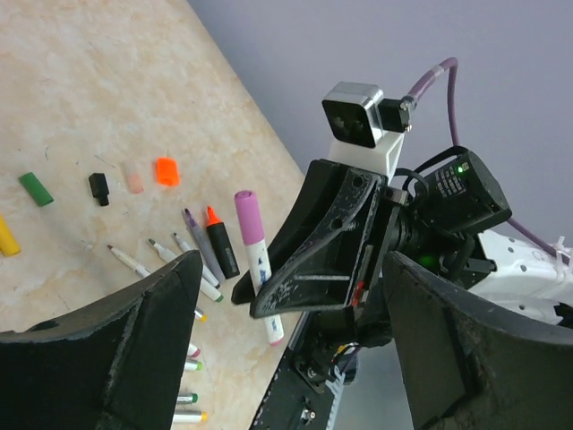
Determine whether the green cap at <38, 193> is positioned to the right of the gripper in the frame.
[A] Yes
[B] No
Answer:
[B] No
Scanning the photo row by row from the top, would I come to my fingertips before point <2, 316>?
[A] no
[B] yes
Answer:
[B] yes
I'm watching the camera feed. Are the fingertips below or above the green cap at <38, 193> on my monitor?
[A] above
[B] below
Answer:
[B] below
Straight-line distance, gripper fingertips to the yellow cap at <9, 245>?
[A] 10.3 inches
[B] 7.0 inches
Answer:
[A] 10.3 inches
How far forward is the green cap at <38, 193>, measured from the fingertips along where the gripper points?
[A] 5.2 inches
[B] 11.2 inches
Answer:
[A] 5.2 inches
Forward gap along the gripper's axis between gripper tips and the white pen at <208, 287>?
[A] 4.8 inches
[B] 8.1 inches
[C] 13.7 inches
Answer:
[A] 4.8 inches
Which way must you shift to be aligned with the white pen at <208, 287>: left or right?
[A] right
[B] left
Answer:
[B] left
